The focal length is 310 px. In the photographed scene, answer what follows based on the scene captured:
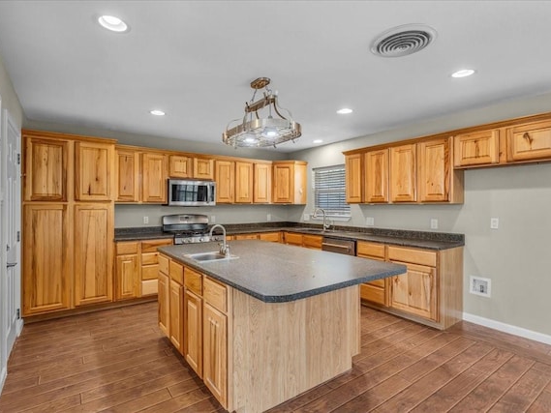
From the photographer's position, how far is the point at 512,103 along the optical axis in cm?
339

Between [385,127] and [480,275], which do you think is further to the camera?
[385,127]

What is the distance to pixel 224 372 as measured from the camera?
1975 mm

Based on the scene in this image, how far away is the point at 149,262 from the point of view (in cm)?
432

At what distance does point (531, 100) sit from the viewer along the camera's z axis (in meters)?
3.26

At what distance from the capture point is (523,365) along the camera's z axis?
2.73 m

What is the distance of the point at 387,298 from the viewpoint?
3.95m

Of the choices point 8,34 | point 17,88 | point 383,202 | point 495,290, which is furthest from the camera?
point 383,202

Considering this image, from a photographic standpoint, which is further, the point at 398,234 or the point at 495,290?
the point at 398,234

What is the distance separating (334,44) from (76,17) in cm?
162

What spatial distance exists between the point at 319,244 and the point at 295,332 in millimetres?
2853

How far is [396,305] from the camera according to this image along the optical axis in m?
3.87

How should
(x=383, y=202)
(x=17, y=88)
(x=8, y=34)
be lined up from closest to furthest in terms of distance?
(x=8, y=34)
(x=17, y=88)
(x=383, y=202)

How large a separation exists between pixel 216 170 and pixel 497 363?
4340 mm

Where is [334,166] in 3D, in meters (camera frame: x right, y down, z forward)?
(1.04, -0.70, 5.56)

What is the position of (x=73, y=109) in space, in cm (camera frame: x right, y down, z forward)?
(-236, -113, 354)

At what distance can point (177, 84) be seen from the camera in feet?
9.33

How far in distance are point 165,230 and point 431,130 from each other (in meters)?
4.12

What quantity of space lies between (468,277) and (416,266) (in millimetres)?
677

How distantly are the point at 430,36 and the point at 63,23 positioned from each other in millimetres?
2308

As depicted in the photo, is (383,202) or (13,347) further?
(383,202)

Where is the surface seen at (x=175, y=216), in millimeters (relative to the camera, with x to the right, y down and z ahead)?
(-1655, 162, 5084)

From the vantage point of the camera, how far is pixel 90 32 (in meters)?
1.96
